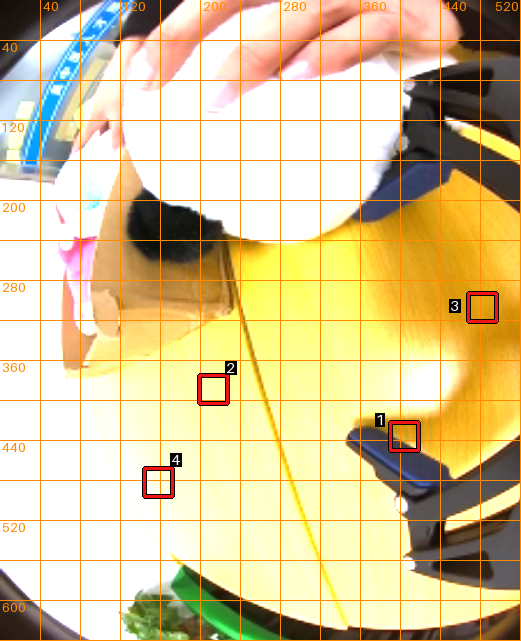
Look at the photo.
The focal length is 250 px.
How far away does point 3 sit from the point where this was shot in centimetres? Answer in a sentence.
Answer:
The depth is 7.4 centimetres.
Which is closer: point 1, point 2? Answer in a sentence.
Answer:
Point 1 is closest.
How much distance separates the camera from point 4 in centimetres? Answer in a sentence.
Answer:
It's roughly 24.7 centimetres from the lens.
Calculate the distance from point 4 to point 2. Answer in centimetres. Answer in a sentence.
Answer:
My estimate is 21.4 centimetres.
